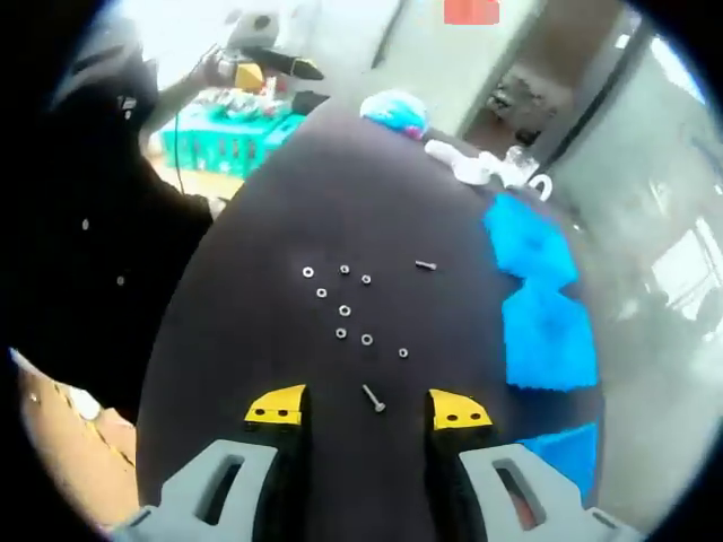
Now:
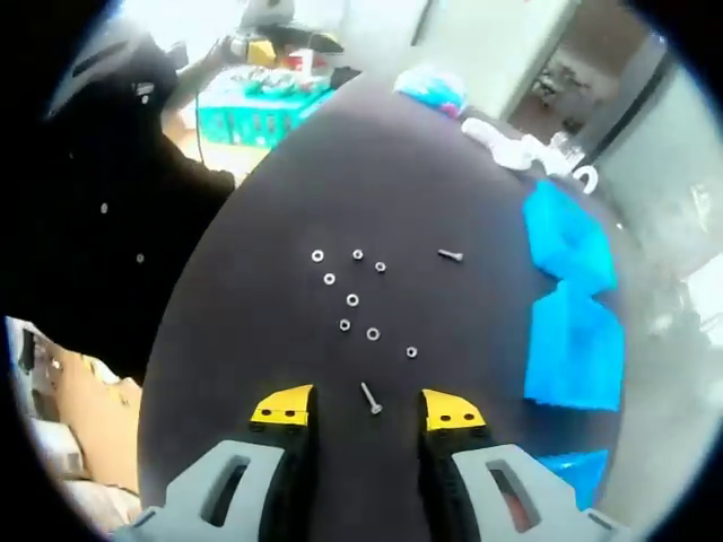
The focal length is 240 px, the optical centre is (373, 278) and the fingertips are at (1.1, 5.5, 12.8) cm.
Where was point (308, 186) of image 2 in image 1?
[293, 207]
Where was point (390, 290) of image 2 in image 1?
[377, 300]
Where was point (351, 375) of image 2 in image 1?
[350, 377]
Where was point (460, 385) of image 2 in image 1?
[449, 380]
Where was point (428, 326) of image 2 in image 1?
[415, 329]
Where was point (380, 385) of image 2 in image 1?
[378, 385]
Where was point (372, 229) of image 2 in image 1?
[353, 245]
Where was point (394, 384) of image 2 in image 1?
[390, 383]
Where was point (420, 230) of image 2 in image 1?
[397, 245]
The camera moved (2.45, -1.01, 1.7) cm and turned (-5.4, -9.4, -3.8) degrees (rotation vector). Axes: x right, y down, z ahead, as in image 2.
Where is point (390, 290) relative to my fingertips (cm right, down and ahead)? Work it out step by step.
Same point in image 1: (377, 300)
Lens distortion: small
Without the rotation = (377, 300) rotated by (5.4, 9.4, 3.8) degrees = (416, 279)
Parallax in x = 416 − 390 = 26 px
Pixels from centre = 416 − 373 = 43 px
Depth = (focal length × move right − pixels from centre × move ahead) / parallax = (240 × 2.45 − 43 × 1.7) / 26 = (588 − 73.1) / 26 = 514.9 / 26 = 19.8 cm
Right of the camera = (x − centre x) × depth / focal length = (390 − 373) × 19.8 / 240 = 1.4 cm
Down from the camera = (y − centre y) × depth / focal length = (290 − 278) × 19.8 / 240 = 1.0 cm
Offset = (right, down, depth) − fingertips = (1.4, 1.0, 19.8) − (1.1, 5.5, 12.8) = (0.3, -4.5, 7.0) cm
Would closing now pinch that exact spot? no
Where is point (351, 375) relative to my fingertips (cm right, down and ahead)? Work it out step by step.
Same point in image 1: (350, 377)
Lens distortion: small
Without the rotation = (350, 377) rotated by (5.4, 9.4, 3.8) degrees = (384, 351)
Parallax in x = 384 − 351 = 33 px
Pixels from centre = 384 − 373 = 11 px
Depth = (focal length × move right − pixels from centre × move ahead) / parallax = (240 × 2.45 − 11 × 1.7) / 33 = (588 − 18.7) / 33 = 569.3 / 33 = 17.3 cm
Right of the camera ≈ -1.7 cm
Down from the camera ≈ 7.4 cm
Offset = (right, down, depth) − fingertips = (-1.7, 7.4, 17.3) − (1.1, 5.5, 12.8) = (-2.8, 1.9, 4.5) cm
Would closing now pinch that exact spot? no
